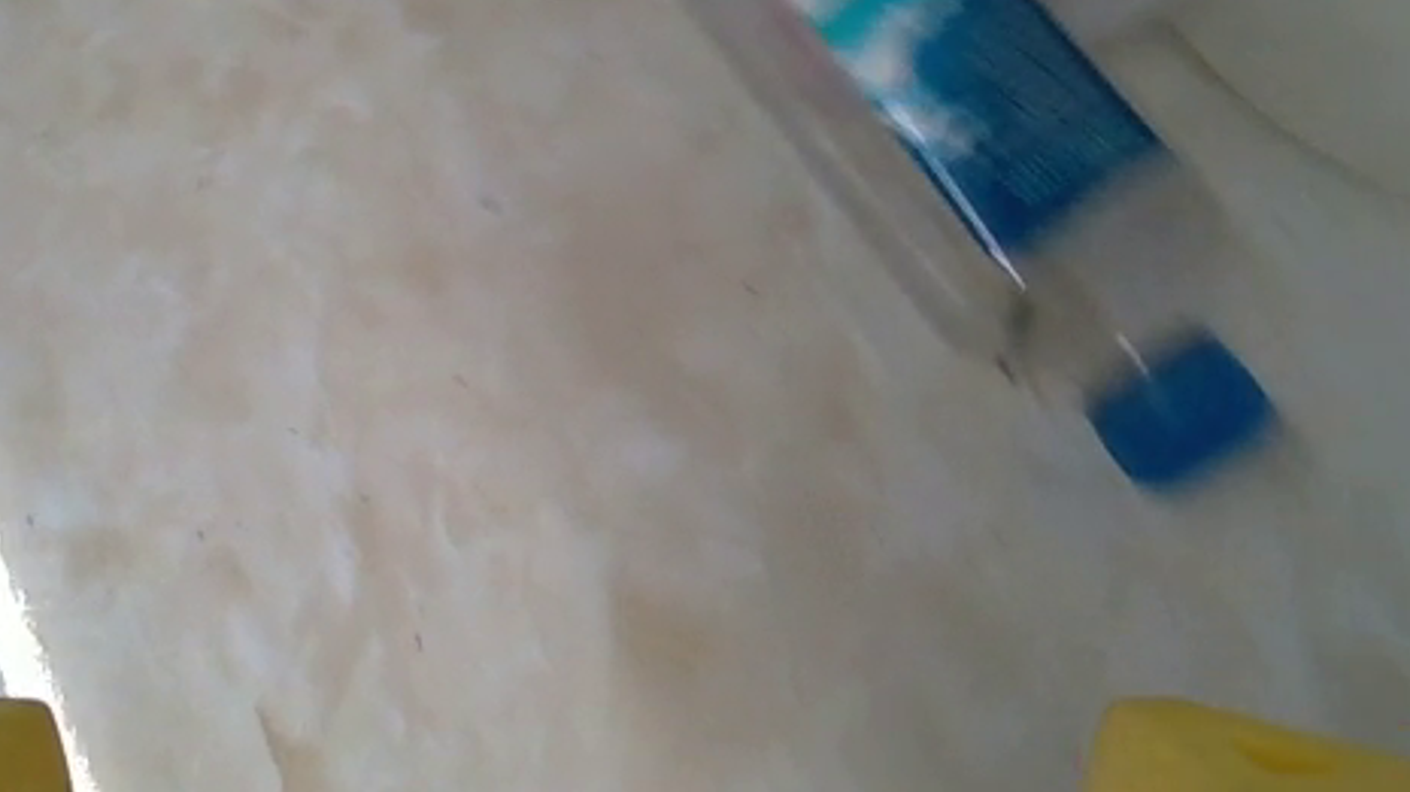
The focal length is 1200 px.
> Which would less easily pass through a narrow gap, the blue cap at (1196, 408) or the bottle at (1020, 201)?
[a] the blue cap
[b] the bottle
b
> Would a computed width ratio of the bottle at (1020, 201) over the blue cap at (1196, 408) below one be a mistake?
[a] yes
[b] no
a
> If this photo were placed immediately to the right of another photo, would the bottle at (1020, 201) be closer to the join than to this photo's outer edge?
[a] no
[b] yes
a
